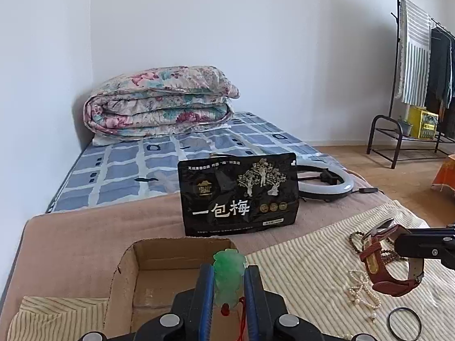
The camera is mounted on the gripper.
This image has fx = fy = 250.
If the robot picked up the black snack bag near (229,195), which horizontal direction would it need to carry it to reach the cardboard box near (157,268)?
Left
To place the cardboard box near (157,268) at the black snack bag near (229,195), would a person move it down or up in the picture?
Up
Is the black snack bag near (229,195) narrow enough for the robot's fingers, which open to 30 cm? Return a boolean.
True
